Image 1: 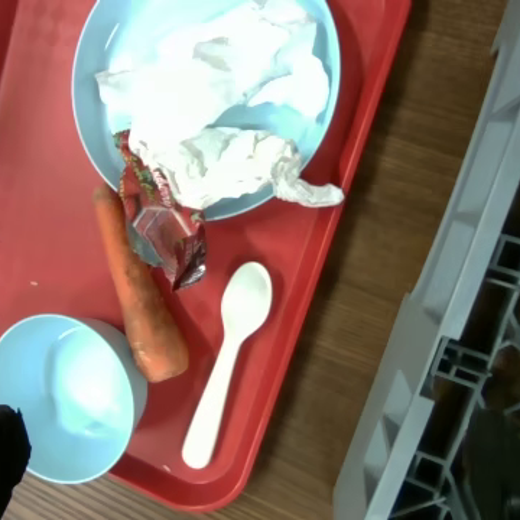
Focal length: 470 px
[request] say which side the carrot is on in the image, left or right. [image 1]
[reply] left
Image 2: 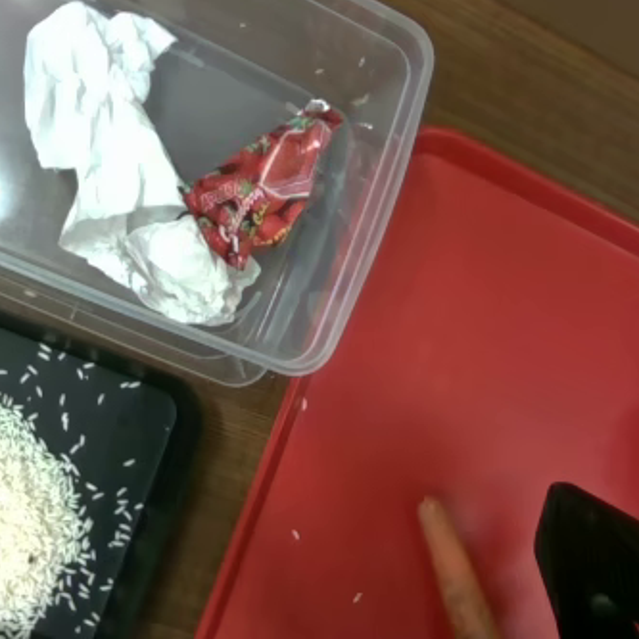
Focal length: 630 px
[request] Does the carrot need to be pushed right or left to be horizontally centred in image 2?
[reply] left
